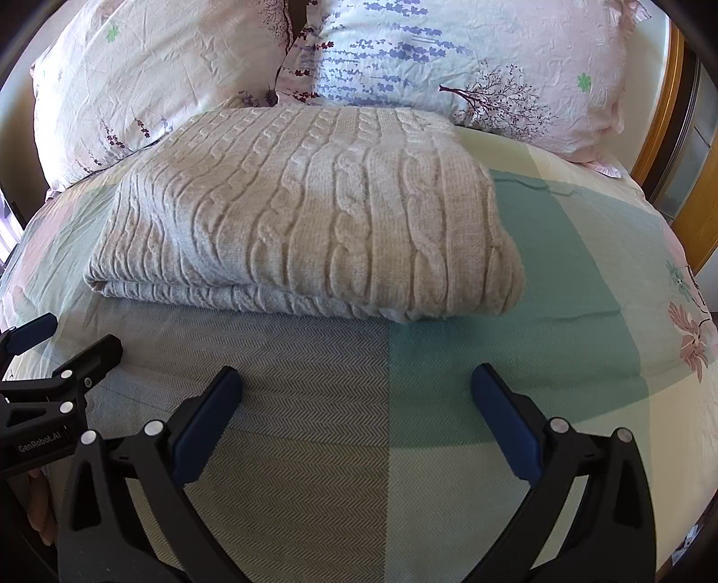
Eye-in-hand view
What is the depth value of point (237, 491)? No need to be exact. 8 cm.
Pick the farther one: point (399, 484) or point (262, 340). Point (262, 340).
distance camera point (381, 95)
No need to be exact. 23 cm.
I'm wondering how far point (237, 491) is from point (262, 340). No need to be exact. 7 cm.
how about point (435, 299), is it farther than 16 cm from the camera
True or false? False.
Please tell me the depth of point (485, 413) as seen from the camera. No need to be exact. 9 cm.
